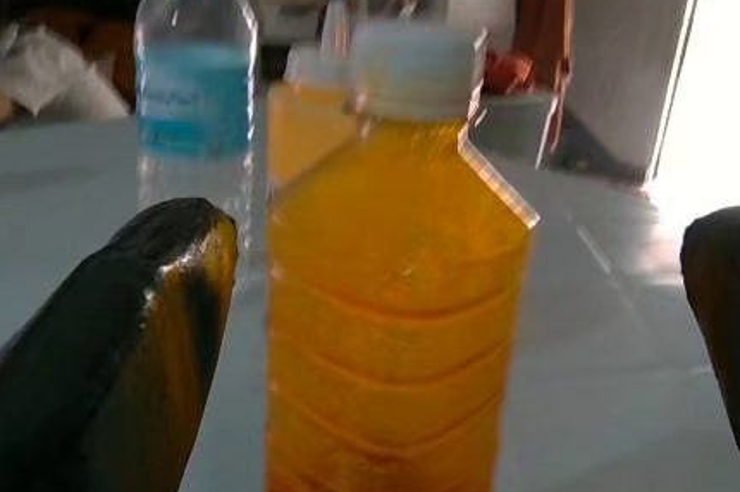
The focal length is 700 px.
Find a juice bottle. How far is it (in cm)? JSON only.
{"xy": [386, 355], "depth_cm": 13.9}
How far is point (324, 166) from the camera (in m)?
0.147
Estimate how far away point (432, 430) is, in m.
0.146
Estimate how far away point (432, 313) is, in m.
0.137
